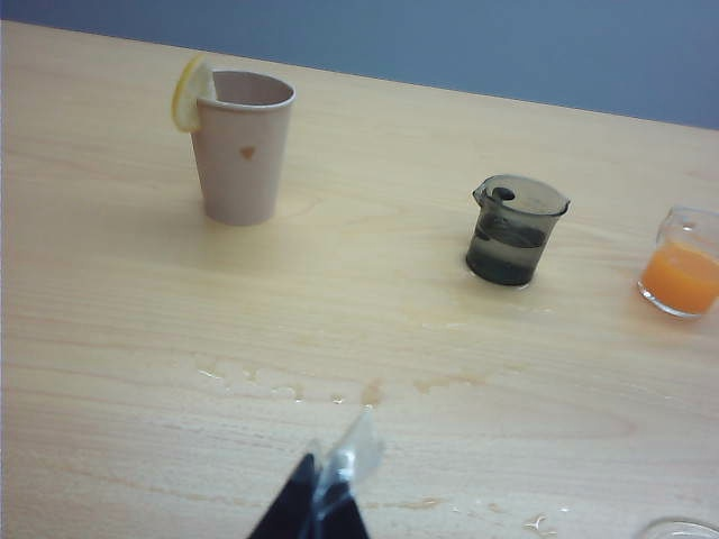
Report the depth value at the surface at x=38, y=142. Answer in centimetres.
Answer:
43.8 centimetres
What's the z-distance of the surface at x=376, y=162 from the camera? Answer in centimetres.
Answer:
50.6 centimetres
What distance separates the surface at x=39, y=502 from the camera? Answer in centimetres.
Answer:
20.3 centimetres
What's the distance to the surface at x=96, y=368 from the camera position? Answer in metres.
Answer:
0.259 metres
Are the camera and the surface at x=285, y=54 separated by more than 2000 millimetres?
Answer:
Nope
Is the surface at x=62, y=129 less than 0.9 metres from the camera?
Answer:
Yep
